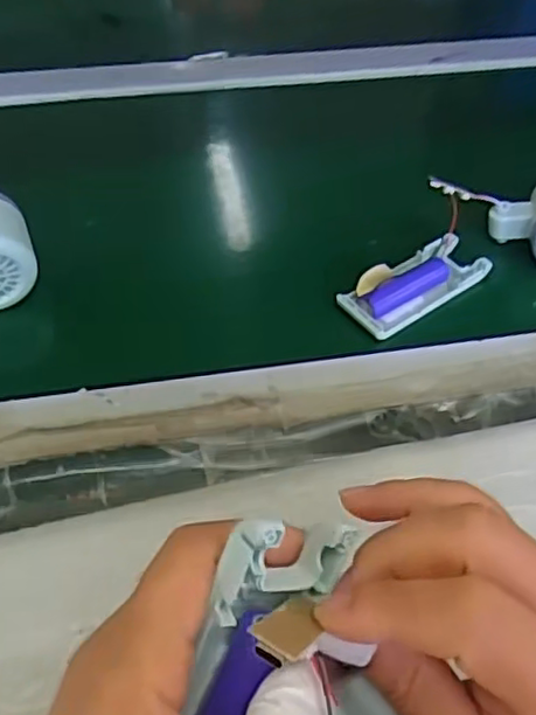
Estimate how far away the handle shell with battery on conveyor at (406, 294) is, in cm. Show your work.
Opposite edges: (362, 327), (487, 257)
True span ≈ 9.2 cm
Span in pixels = √((487 − 362)² + (327 − 257)²) = 143 px
Focal length ≈ 730 px
Distance = focal length × true span ÷ span in pixels = 730 × 9.2 ÷ 143 = 47.0 cm
